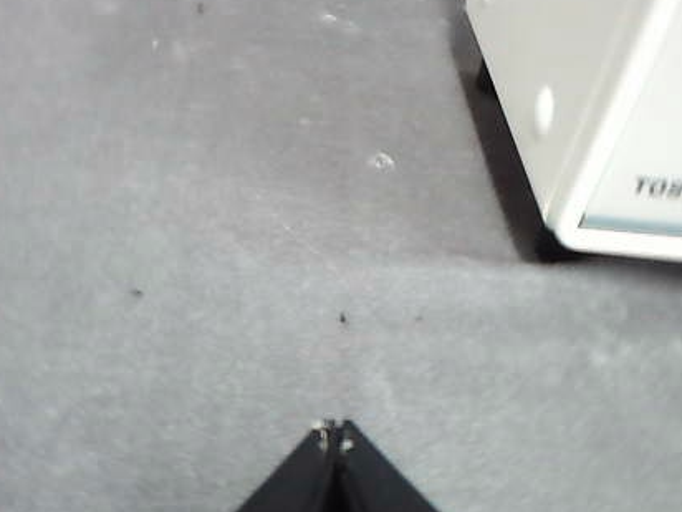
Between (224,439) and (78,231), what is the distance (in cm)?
10.7

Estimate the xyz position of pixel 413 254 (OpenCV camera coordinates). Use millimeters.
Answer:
(29, -1, 301)

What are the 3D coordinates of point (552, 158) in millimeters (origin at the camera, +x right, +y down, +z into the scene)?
(77, -36, 277)

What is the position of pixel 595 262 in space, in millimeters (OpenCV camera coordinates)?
(106, 3, 315)

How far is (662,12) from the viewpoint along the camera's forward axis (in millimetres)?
221

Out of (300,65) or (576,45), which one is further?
(300,65)

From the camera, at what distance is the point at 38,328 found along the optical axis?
9.42 inches

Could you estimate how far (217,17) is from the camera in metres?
0.442

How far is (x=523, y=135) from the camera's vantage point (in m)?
0.312

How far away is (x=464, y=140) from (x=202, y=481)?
0.233m

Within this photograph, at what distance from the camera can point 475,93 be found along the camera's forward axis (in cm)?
42.1

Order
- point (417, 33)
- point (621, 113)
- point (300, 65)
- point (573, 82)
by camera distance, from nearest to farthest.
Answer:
point (621, 113) → point (573, 82) → point (300, 65) → point (417, 33)

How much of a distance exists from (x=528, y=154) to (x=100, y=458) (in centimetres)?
19.6

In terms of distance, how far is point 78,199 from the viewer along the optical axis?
0.959ft

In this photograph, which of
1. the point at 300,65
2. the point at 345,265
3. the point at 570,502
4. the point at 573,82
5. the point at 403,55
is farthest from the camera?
the point at 403,55

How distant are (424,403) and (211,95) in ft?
0.667

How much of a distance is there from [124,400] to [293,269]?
8.5 centimetres

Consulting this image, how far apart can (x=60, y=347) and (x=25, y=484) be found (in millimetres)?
49

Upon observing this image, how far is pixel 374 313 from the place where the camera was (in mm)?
270

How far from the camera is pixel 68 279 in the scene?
258mm

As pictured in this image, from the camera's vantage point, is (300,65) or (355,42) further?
(355,42)

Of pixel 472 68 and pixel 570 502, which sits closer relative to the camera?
pixel 570 502

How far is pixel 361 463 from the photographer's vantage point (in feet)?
0.358
